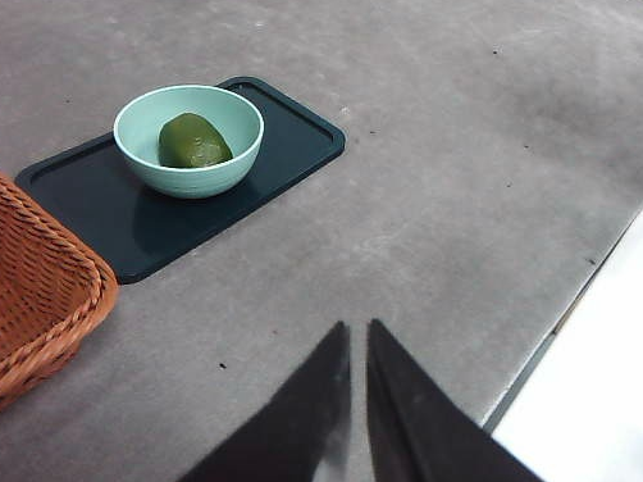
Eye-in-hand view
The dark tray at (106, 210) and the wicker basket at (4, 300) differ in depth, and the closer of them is the wicker basket.
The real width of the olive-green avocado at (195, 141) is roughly 5.4 centimetres.
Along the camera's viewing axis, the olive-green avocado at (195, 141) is 49.4 centimetres out.
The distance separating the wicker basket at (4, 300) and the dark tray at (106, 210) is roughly 10.9 centimetres.
